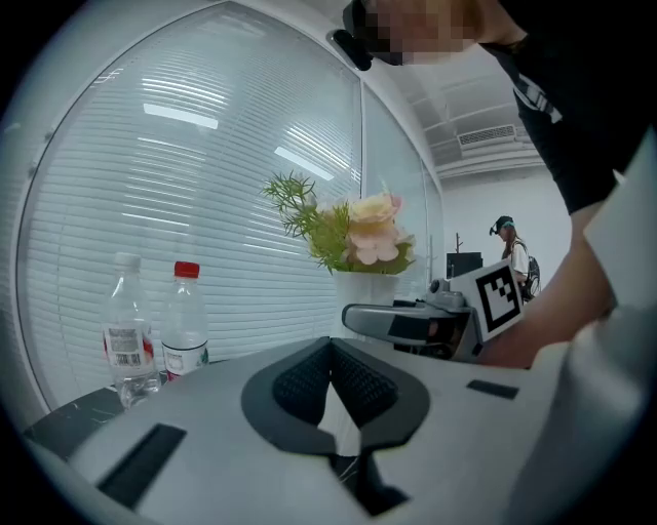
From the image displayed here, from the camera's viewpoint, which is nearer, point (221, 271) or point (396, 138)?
point (221, 271)

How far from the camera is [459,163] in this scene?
5.702 ft

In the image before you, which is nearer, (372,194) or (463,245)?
(372,194)

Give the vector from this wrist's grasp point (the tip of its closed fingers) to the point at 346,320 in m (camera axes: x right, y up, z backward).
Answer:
(0.007, 0.003, -0.017)

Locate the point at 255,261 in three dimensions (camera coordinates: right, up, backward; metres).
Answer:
(-0.201, -0.001, -0.399)

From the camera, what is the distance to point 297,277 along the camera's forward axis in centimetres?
48.5

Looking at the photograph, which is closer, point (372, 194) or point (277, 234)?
point (277, 234)

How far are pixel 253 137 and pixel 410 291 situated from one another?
4.054 feet

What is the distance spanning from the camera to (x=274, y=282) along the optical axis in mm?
436

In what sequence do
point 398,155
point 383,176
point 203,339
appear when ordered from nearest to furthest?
point 203,339 < point 383,176 < point 398,155

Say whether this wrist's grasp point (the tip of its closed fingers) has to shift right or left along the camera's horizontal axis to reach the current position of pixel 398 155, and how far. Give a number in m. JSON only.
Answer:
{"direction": "right", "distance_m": 0.534}

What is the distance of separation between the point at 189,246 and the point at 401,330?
43.2cm

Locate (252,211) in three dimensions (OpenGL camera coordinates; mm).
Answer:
(-210, 137, -388)

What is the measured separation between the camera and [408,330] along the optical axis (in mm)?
111

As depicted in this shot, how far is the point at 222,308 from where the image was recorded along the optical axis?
1.112 ft

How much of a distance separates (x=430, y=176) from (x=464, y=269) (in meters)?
1.29

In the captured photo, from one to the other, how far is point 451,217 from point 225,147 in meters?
2.95

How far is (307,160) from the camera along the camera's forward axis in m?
0.50

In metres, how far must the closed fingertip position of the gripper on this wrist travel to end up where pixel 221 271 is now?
0.36

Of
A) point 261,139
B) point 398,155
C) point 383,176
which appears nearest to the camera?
point 261,139

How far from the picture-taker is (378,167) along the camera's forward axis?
2.559ft

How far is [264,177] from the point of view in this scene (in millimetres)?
404

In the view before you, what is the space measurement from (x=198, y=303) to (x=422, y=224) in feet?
5.09

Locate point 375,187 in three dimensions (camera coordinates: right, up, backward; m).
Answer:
(0.242, 0.392, -0.748)

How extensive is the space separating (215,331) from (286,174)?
50.1cm

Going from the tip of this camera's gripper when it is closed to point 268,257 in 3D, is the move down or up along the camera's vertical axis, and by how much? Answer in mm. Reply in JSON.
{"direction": "up", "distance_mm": 64}

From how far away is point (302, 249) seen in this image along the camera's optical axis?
496 millimetres
